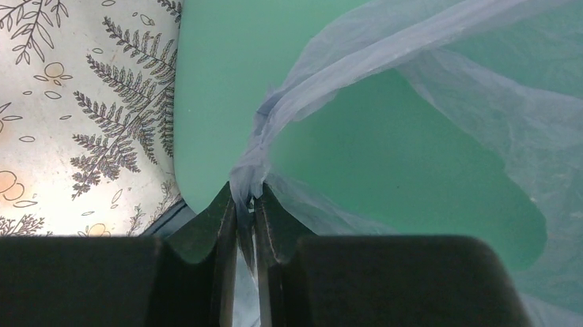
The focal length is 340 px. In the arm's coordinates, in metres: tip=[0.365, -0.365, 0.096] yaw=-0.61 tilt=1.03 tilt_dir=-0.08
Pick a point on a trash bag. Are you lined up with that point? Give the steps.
Trash bag: at (478, 28)
Where the gripper would land, going straight down: (132, 140)
Offset right in the image ≈ 0.055 m
Offset up in the image ≈ 0.065 m
Image right, in the arm's axes = (cos(yaw), sin(yaw)) = (cos(-0.61), sin(-0.61)) = (0.820, -0.573)
Image up, in the arm's axes = (-sin(yaw), cos(yaw)) = (0.573, 0.820)
Move = offset right · image right + offset up · image up = 0.055 · (0.820, -0.573) + 0.065 · (0.573, 0.820) = (0.082, 0.022) m
Target = tip + move = (0.365, -0.365) + (0.082, 0.022) = (0.447, -0.343) m
Distance to move = √(0.082² + 0.022²) = 0.085 m
Lined up (within 0.02 m)? 0.085 ≥ 0.02, so no
